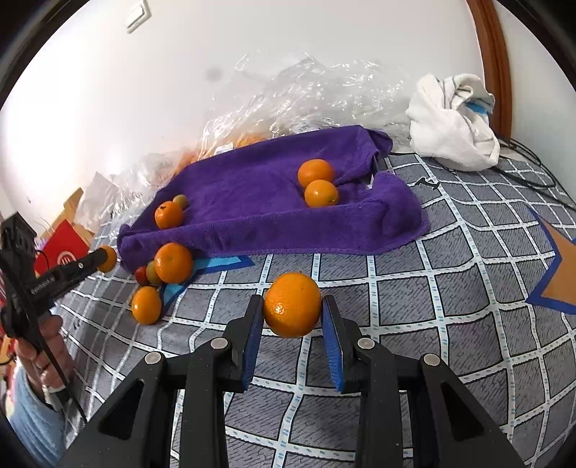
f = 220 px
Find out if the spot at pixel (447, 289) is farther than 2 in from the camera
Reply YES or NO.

YES

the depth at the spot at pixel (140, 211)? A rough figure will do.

Roughly 38 cm.

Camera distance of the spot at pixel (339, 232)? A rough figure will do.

It's 17 cm away.

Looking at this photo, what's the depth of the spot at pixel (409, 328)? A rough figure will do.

Close to 11 cm.

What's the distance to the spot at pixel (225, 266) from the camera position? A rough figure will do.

The depth is 20 cm.

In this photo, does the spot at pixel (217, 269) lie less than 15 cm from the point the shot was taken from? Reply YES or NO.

NO

